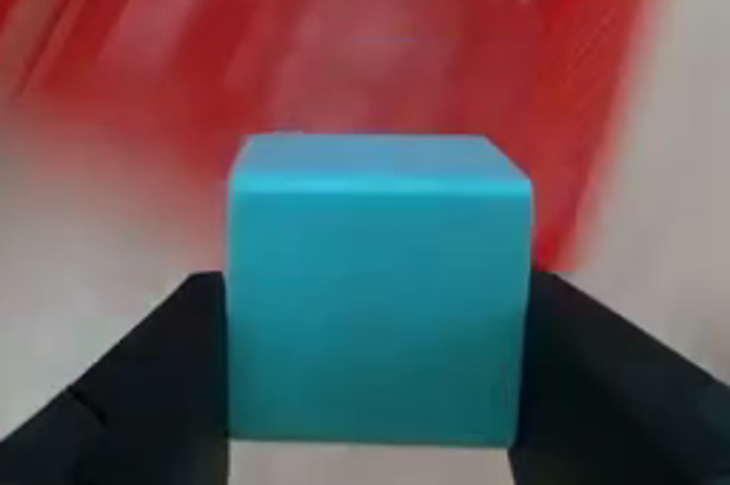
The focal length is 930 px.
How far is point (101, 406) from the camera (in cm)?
7.2
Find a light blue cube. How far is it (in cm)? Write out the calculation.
Position in the image: (377, 289)
Endpoints: (226, 285), (525, 293)
Apparent span = √((525 − 226)² + (293 − 285)²) = 299 px
True span ≈ 3.1 cm
Distance from the camera = focal length × true span / apparent span = 930 × 3.1 / 299 = 9.6 cm
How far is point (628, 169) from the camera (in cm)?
23.5
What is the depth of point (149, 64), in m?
0.252
